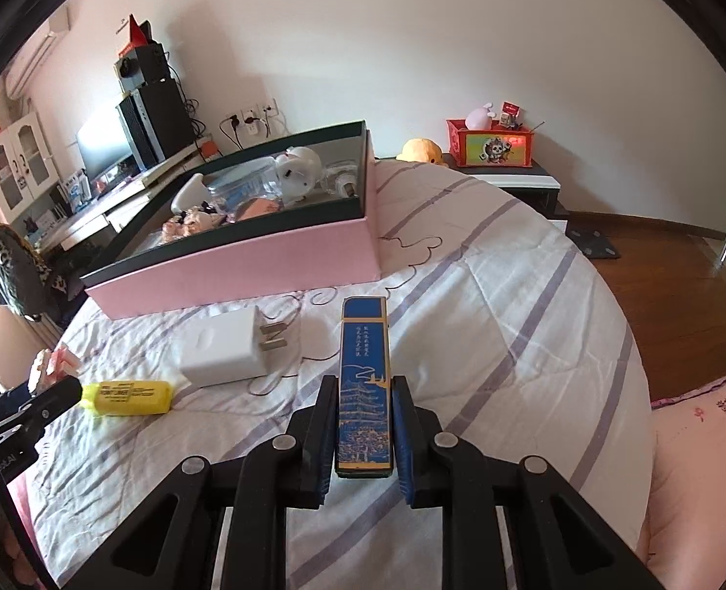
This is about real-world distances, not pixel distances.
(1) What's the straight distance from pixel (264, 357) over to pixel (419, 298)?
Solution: Approximately 0.091 m
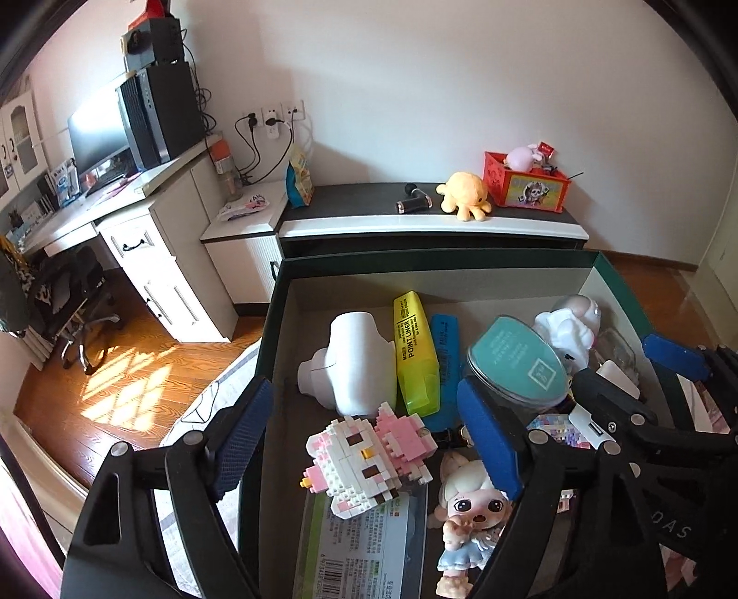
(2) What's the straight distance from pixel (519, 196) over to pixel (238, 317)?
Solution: Approximately 1.237 m
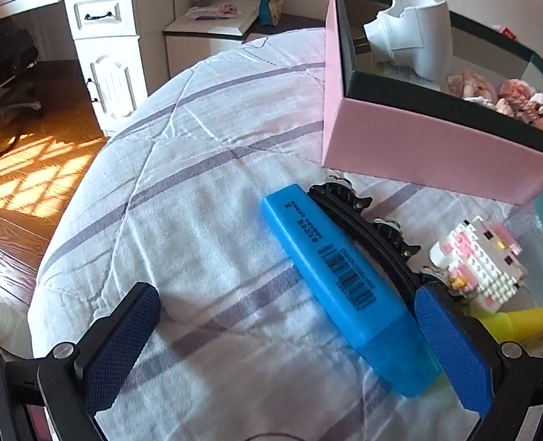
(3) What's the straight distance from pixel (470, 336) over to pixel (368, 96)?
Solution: Approximately 0.102 m
